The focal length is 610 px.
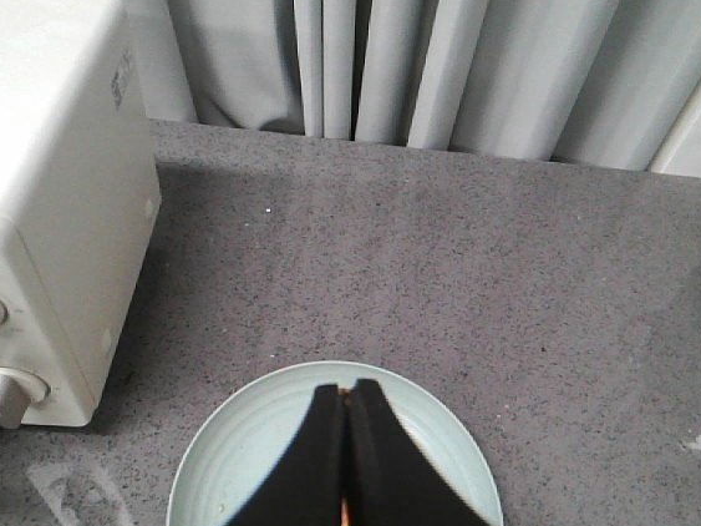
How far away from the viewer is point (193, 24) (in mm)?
586

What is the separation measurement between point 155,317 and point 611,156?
47.9cm

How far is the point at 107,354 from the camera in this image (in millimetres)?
397

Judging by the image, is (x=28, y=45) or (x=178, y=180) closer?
(x=28, y=45)

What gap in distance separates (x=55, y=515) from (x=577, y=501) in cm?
33.4

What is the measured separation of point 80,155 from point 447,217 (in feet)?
1.131

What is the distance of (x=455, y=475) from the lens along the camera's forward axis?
0.405 m

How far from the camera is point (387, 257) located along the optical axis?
21.26 inches

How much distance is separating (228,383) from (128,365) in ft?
0.241

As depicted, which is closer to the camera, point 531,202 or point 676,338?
point 676,338

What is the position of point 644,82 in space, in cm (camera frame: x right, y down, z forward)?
(27.5, -16.8, 57.3)

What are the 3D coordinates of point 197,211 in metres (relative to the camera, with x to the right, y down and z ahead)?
(-0.139, -0.047, 0.553)

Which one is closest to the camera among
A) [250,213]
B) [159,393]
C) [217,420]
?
[217,420]

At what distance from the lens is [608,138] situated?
62.4 cm

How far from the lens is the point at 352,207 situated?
576 mm

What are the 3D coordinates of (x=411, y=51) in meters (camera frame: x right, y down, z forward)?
(0.057, -0.197, 0.571)

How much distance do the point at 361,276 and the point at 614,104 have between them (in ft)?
0.999

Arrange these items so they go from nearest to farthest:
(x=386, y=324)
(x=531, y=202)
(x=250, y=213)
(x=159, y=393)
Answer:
(x=159, y=393) < (x=386, y=324) < (x=250, y=213) < (x=531, y=202)

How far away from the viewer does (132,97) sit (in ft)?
1.359

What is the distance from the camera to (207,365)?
45.1cm

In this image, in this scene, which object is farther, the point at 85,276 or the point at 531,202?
the point at 531,202

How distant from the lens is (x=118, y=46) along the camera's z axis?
1.251 feet

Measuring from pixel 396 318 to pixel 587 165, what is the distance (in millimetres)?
305
